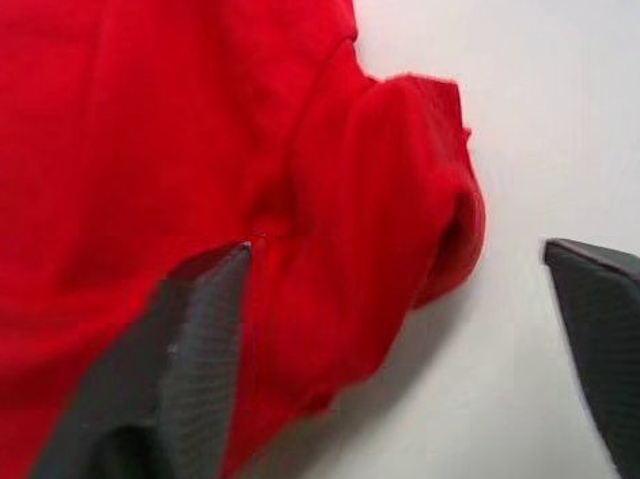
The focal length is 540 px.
So how far is the spot at 598,390 from the spot at 450,197?
[A] 3.9 centimetres
[B] 7.3 centimetres
A
Tell me the distance from the viewpoint to the spot at 598,390.
[A] 8.2 centimetres
[B] 13.5 centimetres
A
Identify whichever of the spot at 239,109 and the spot at 639,444 lies farther from the camera.
[A] the spot at 239,109
[B] the spot at 639,444
A
What's the depth of the spot at 234,257 in this frame?
[A] 3.2 centimetres
[B] 8.9 centimetres
[C] 1.9 centimetres
[D] 5.4 centimetres
B
Tell me whether the spot at 275,206 is closer to the camera than the spot at 606,346.
[A] Yes
[B] No
B
Find the depth of the spot at 450,197.
[A] 9.5 centimetres
[B] 17.9 centimetres
A
Compute the norm of the vector from the spot at 275,206 to the spot at 239,109.
[A] 3.0 centimetres
[B] 1.5 centimetres
[C] 0.8 centimetres
[D] 0.4 centimetres
A
